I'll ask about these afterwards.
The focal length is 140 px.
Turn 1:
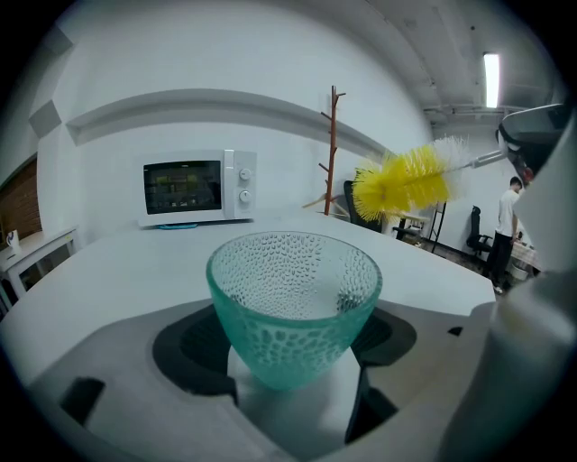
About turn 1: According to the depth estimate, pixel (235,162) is 40.1 cm from the camera.
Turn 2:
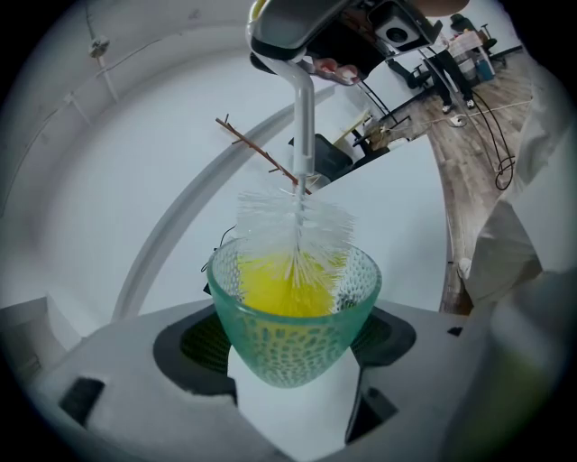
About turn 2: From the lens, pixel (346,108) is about 206.3 cm away.
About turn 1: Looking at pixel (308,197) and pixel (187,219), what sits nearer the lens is pixel (187,219).
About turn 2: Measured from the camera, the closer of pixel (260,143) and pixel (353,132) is pixel (260,143).
